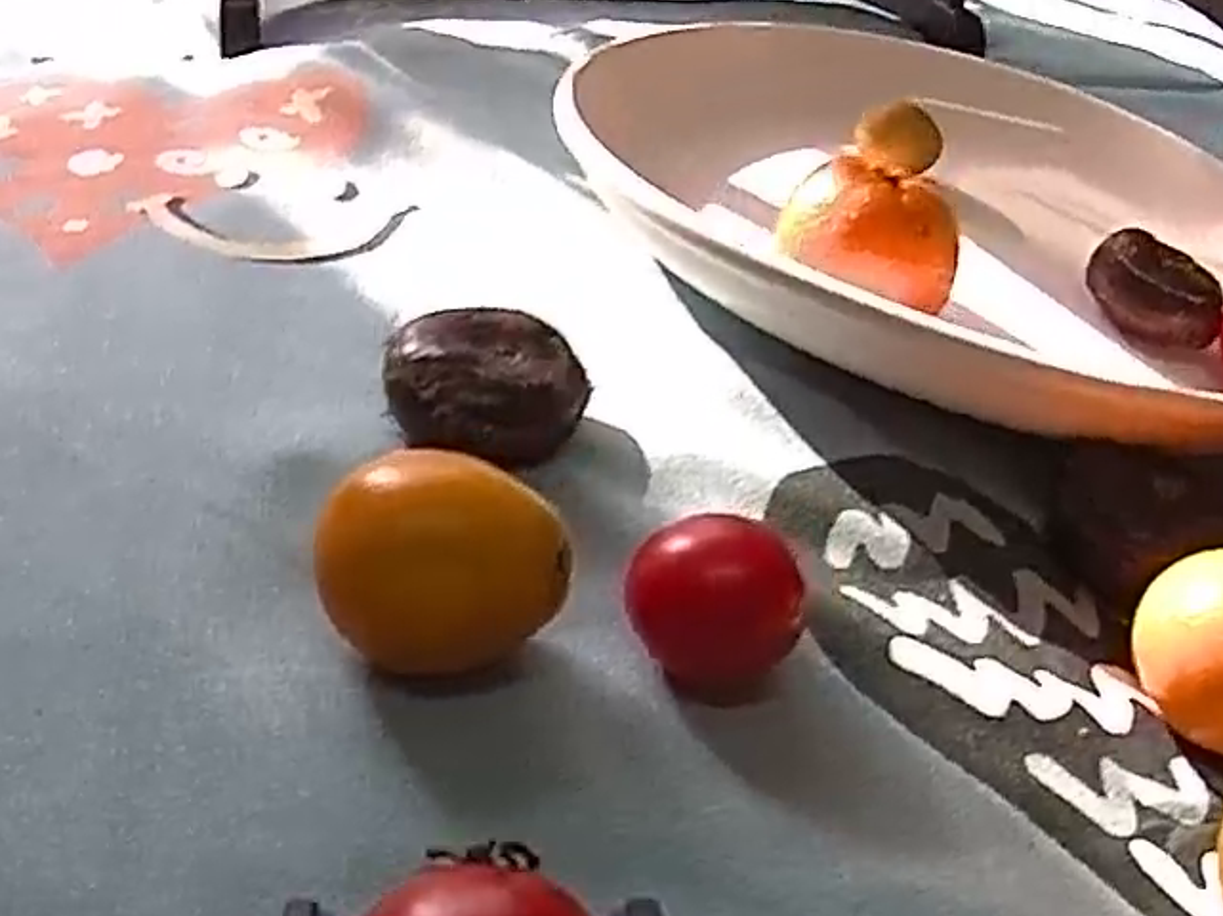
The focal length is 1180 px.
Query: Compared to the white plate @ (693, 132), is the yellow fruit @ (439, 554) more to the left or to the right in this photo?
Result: Left.
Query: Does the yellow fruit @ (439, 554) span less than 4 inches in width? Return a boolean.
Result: True
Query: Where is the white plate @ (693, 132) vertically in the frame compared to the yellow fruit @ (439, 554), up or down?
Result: Up.
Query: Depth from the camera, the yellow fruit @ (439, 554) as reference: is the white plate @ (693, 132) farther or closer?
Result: Farther.
